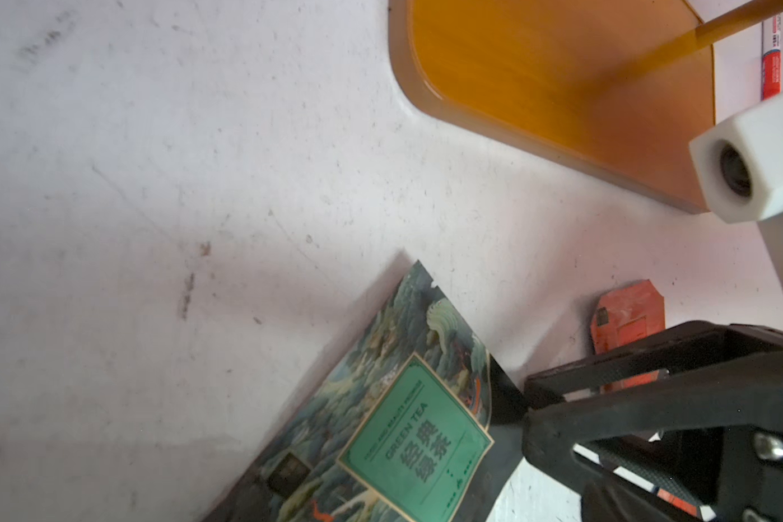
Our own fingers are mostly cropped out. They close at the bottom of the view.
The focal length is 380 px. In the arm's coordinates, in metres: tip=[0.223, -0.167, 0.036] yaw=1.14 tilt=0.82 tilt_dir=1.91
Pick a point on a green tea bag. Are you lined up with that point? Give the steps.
Green tea bag: at (409, 440)
Where the gripper would land if it went straight down: (380, 471)
Offset right in the image ~ 0.010 m
Offset up in the image ~ 0.007 m
Image right, in the arm's axes = (cos(yaw), sin(yaw)) = (cos(1.14), sin(1.14)) = (0.418, 0.909)
Image up, in the arm's axes = (-sin(yaw), cos(yaw)) = (-0.909, 0.418)
Move = offset right * image right + offset up * image up = 0.010 * (0.418, 0.909) + 0.007 * (-0.909, 0.418) = (-0.002, 0.012) m
Target = tip + move = (0.223, -0.167) + (-0.002, 0.012) = (0.221, -0.155) m
Distance to move = sqrt((-0.002)**2 + 0.012**2) = 0.012 m
Lined up (within 0.02 m)? 0.012 < 0.02, so yes
